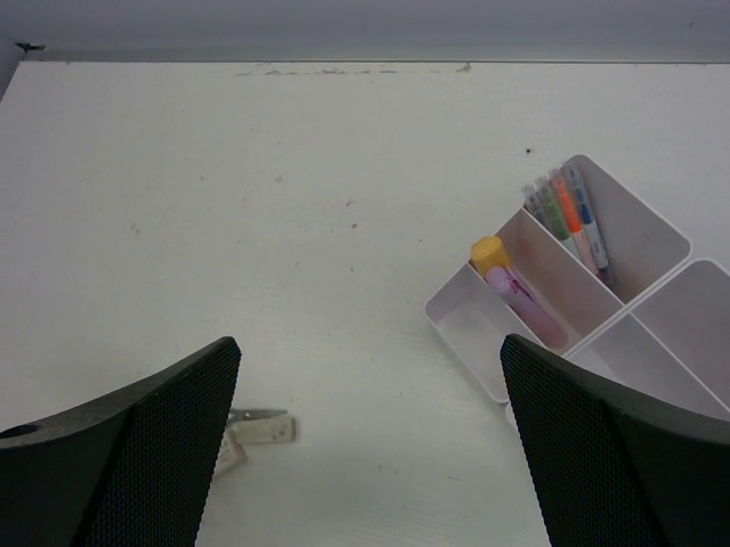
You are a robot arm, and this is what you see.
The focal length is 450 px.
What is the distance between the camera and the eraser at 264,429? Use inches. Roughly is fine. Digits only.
16
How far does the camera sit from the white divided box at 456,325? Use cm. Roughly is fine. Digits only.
41
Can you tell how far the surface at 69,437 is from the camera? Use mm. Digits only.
67
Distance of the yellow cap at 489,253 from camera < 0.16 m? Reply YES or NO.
NO
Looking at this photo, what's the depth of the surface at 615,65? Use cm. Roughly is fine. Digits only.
45
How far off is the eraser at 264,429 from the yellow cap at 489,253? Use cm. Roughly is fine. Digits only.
26
